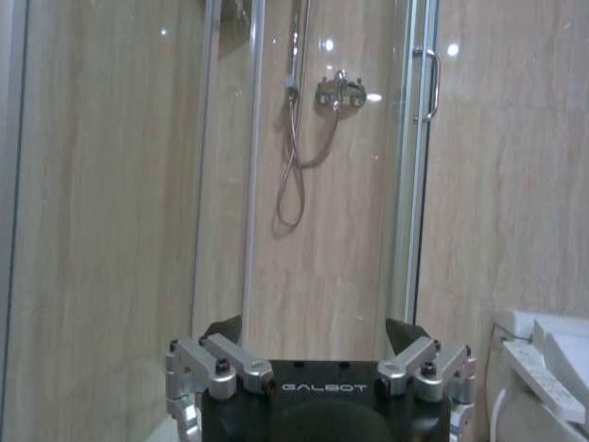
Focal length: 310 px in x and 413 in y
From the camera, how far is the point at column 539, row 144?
Approx. 1.22 m
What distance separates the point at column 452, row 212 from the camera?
Approx. 1.25 m
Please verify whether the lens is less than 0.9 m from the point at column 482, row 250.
No
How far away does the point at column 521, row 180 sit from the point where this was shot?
Approx. 1.22 m
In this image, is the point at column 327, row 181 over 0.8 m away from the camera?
Yes
